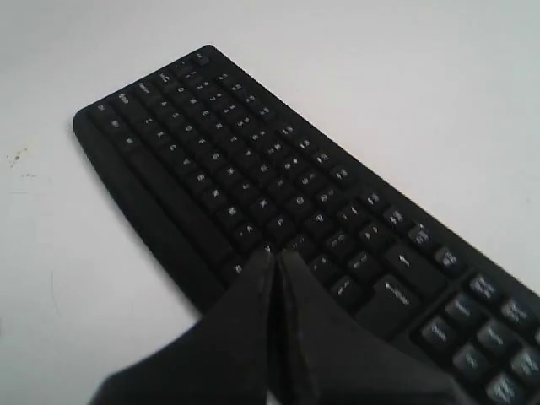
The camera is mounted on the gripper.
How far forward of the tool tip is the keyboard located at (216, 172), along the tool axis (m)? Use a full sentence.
The forward offset of the keyboard located at (216, 172) from the gripper's fingertips along the gripper's axis is 0.172 meters.
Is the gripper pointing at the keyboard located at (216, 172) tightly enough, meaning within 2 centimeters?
No.
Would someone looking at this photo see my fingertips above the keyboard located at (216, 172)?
No.
